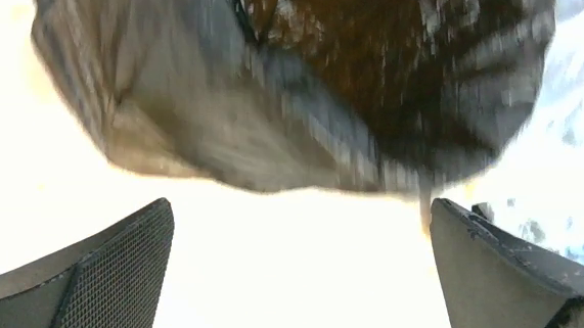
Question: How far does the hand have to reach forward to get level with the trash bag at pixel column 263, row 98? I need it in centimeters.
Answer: 4.5 centimeters or so.

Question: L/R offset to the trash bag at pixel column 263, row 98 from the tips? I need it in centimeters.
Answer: It comes to 1.5 centimeters left.

